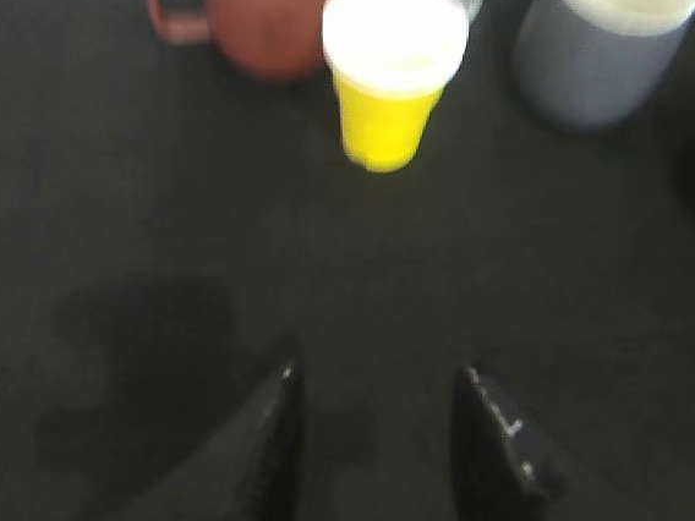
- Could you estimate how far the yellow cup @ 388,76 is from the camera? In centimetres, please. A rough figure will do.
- 29 centimetres from the camera.
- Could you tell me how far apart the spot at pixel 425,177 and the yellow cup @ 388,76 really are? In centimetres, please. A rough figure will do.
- That's roughly 8 centimetres.
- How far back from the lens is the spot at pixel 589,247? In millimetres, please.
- That's 340 millimetres.
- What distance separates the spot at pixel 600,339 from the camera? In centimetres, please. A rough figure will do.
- 32 centimetres.
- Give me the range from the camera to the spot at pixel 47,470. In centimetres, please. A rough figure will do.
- It's 28 centimetres away.
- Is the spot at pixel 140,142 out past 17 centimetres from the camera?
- yes
